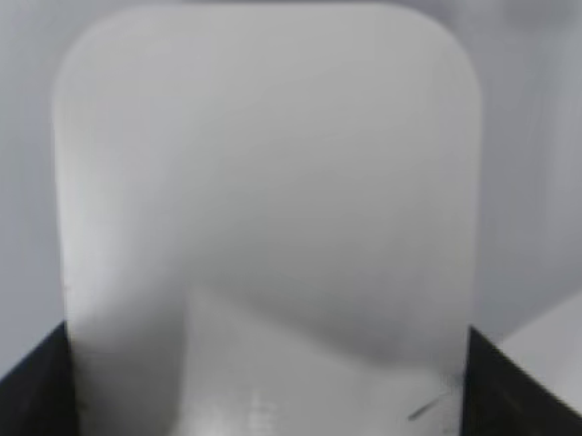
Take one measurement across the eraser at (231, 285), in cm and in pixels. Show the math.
Physical size ~ 6.1 cm
Edge pixels: (63, 285), (471, 285)
Size in the image = 471 - 63 = 408 px
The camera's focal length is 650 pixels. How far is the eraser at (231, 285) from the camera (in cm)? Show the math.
Distance from the camera = focal length * physical size / size in the image = 650 * 6.1 / 408 = 9.7 cm
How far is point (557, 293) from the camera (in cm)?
12.1
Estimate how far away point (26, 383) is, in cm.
9.3
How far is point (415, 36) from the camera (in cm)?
9.0
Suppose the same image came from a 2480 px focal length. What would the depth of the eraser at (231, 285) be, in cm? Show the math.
Distance from the camera = focal length * physical size / size in the image = 2480 * 6.1 / 408 = 37.1 cm
